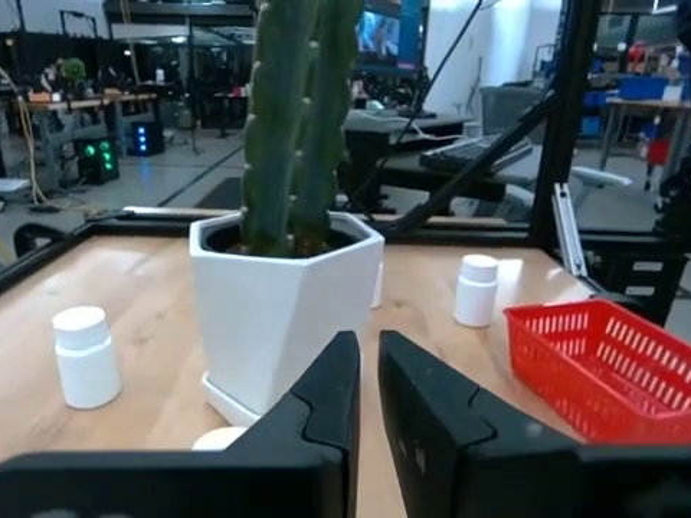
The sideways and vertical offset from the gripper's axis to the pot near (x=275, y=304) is 3.9 cm left and 6.6 cm down.
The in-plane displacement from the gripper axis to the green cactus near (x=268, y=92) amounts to 4.3 cm left and 5.7 cm up.
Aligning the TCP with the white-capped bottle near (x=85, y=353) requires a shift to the left.
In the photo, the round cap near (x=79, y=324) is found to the left of the gripper.
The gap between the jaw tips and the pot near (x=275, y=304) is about 18.2 cm.
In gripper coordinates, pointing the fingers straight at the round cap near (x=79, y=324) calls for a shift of 19.0 cm left and 10.4 cm down.
